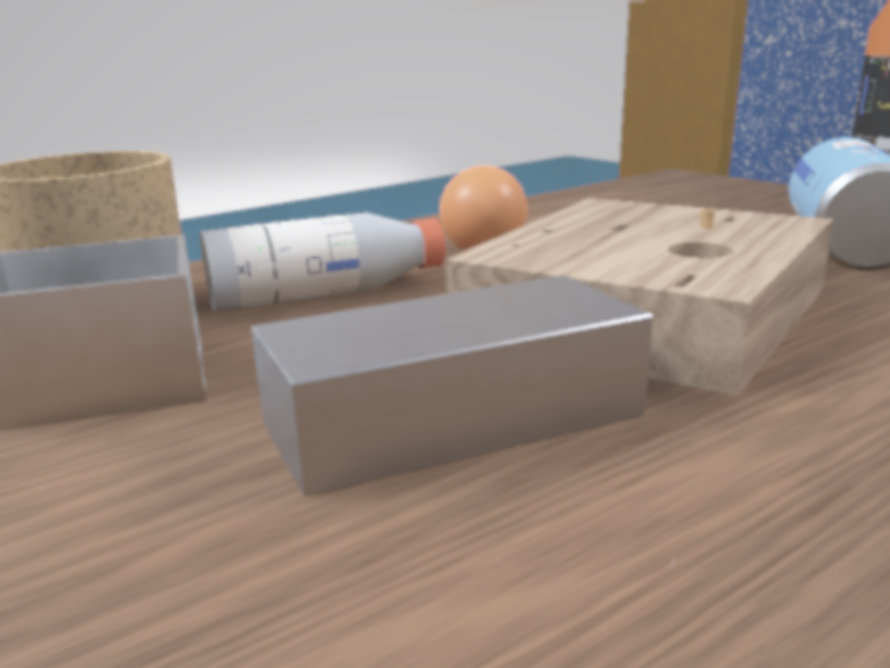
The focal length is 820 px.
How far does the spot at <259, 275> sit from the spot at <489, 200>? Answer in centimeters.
16.8 cm
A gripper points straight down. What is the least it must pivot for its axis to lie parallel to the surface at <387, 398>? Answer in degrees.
0°
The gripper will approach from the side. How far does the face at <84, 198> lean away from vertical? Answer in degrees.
0°
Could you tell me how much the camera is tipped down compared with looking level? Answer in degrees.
20°
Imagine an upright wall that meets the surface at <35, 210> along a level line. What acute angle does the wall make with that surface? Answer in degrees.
1°
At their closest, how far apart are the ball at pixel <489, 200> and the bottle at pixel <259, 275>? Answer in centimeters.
2.8 cm
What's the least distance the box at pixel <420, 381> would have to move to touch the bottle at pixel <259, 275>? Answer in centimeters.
14.2 cm
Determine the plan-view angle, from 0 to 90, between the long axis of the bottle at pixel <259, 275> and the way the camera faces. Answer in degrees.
69°
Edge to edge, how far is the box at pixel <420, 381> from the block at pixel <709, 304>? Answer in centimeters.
0.5 cm
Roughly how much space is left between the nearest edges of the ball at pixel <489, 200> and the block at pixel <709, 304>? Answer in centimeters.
4.0 cm
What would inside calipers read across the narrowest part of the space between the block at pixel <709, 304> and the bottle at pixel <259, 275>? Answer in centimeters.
5.3 cm
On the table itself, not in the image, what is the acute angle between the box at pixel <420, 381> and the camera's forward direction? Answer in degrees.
66°
